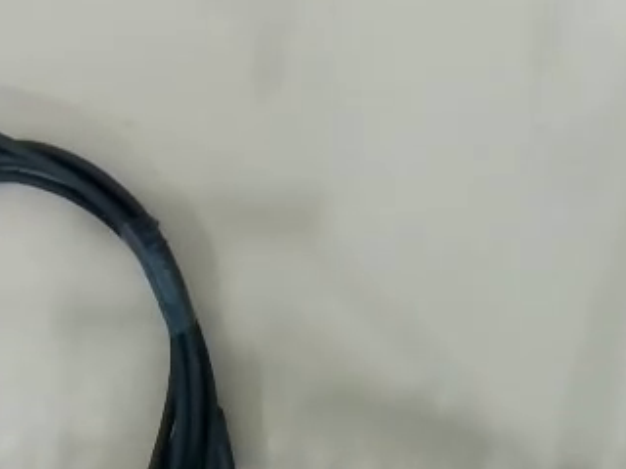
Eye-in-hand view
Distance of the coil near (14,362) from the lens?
I'd estimate 0.247 m.
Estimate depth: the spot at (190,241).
About 0.243 m.
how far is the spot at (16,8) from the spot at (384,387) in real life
approx 0.194 m
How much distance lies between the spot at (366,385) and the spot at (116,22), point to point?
That's roughly 0.158 m.
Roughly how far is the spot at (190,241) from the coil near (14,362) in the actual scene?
I get 0.083 m.
